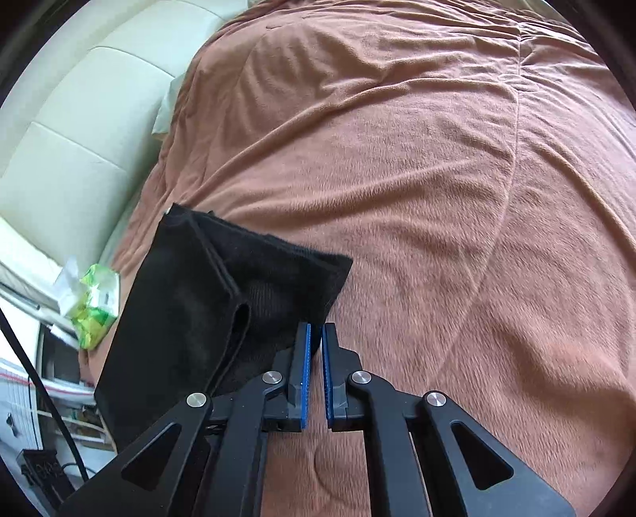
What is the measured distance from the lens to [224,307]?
0.159 metres

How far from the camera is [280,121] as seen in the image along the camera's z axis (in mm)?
230

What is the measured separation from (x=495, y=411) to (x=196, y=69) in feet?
1.671

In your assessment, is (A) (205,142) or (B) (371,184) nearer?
(B) (371,184)

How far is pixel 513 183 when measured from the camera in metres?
0.117

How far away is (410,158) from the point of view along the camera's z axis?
0.514 ft

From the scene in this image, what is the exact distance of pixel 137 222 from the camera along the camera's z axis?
1.122ft

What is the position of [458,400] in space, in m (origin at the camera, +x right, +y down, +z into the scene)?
(0.068, 0.062, 0.091)

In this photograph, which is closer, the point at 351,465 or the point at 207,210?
the point at 351,465

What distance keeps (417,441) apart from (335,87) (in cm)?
28.2

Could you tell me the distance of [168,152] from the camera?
1.076 ft

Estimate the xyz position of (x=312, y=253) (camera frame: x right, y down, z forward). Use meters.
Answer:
(-0.001, -0.009, 0.151)

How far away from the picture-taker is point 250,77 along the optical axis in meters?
0.238

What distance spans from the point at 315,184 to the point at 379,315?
0.364 feet

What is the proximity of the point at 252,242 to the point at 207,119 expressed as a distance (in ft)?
0.813

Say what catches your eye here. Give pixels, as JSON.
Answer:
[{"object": "folded black knit garment", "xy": [190, 318]}]

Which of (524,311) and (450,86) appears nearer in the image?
(524,311)

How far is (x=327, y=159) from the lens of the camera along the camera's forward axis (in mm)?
189
